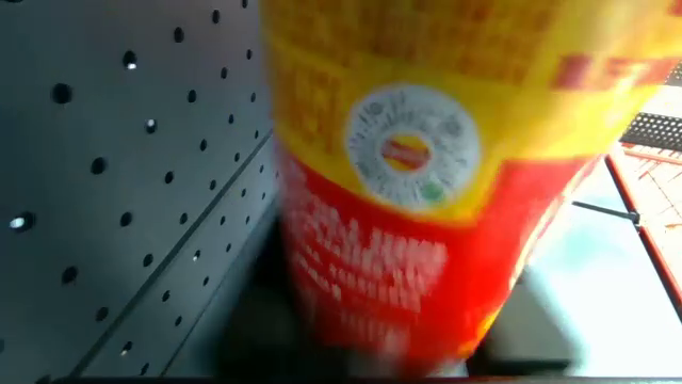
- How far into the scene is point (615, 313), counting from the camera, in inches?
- ~8.7 inches
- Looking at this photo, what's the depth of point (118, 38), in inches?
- ~4.0 inches
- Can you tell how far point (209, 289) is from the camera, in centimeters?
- ~19.8 centimeters
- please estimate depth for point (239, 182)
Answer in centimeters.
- ~20.1 centimeters
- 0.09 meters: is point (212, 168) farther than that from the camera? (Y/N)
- Y
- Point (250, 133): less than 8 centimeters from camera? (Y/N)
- N
